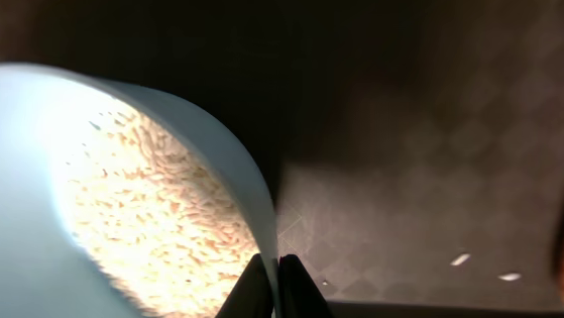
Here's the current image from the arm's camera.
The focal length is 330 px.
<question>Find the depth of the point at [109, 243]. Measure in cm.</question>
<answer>14.8 centimeters, roughly.</answer>
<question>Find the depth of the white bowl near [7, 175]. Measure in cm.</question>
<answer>12.5 centimeters, roughly.</answer>
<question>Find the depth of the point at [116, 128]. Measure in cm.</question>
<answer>13.2 centimeters, roughly.</answer>
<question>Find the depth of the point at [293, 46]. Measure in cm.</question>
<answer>11.8 centimeters, roughly.</answer>
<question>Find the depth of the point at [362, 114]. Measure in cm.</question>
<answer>12.3 centimeters, roughly.</answer>
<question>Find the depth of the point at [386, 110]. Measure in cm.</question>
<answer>12.2 centimeters, roughly.</answer>
